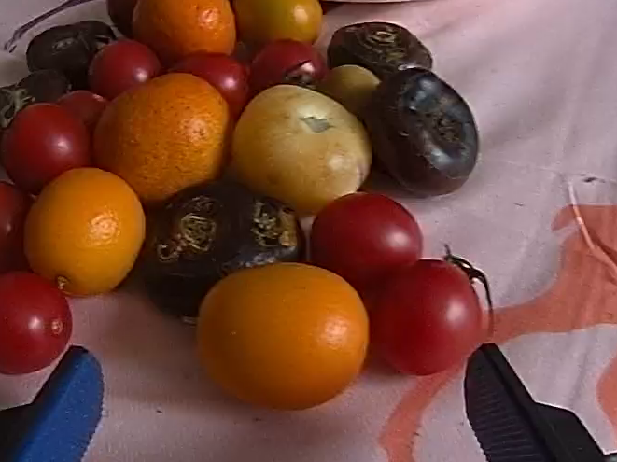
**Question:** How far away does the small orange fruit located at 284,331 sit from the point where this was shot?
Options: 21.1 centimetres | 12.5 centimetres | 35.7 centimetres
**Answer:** 12.5 centimetres

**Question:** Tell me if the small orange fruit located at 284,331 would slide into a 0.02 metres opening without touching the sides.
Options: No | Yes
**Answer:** No

